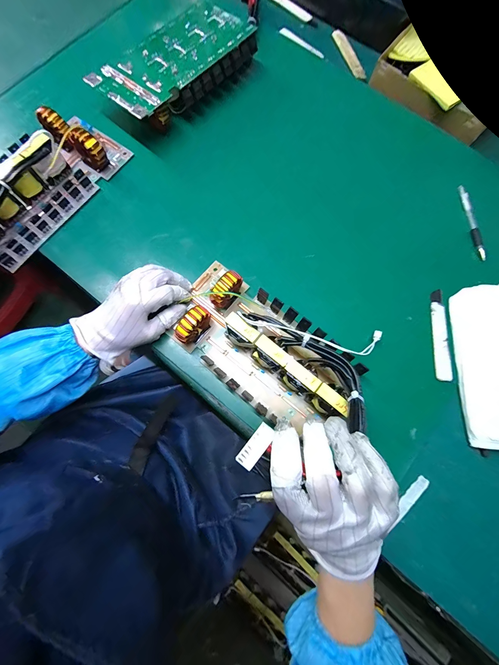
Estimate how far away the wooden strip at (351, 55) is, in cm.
53.0
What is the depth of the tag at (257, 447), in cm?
21.7
